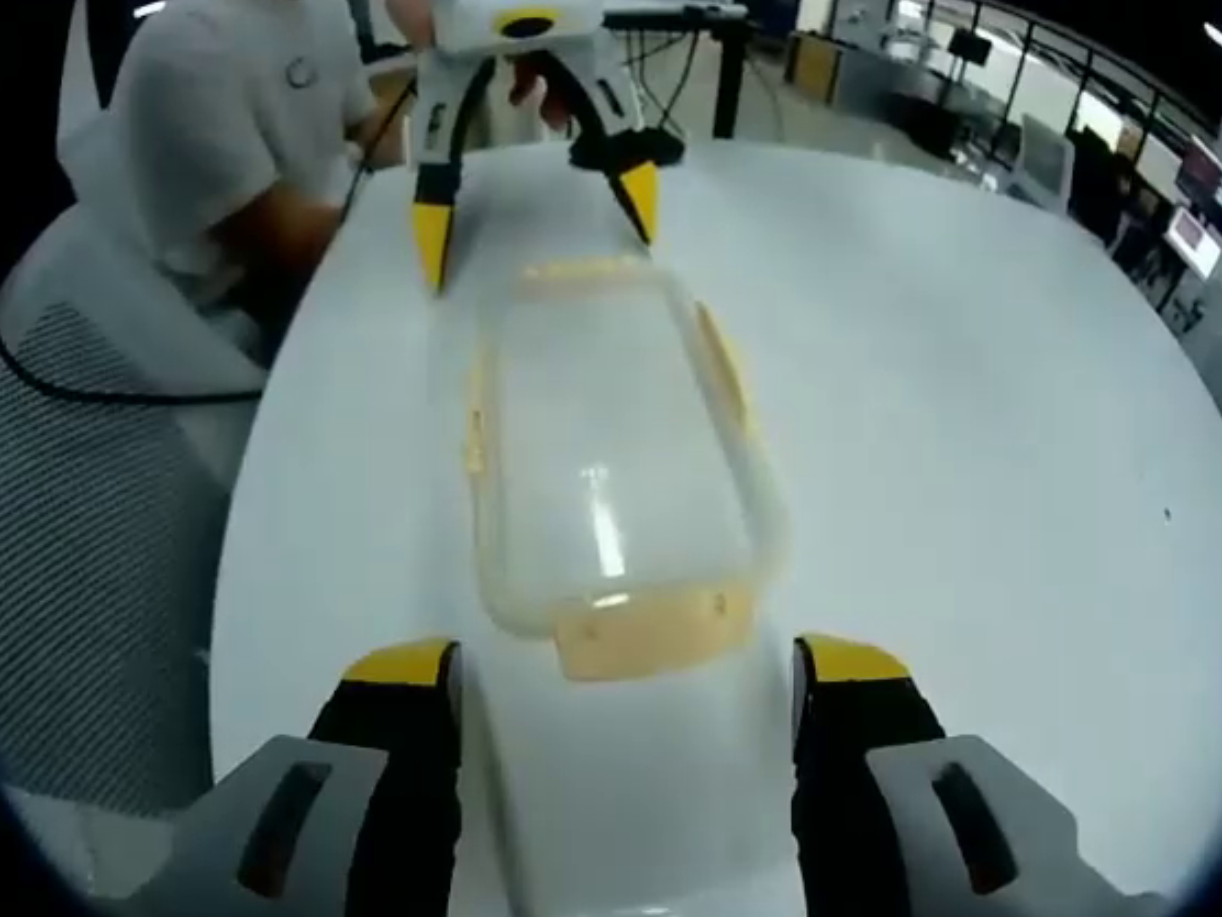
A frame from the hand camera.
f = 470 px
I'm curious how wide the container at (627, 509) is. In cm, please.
11.8 centimeters
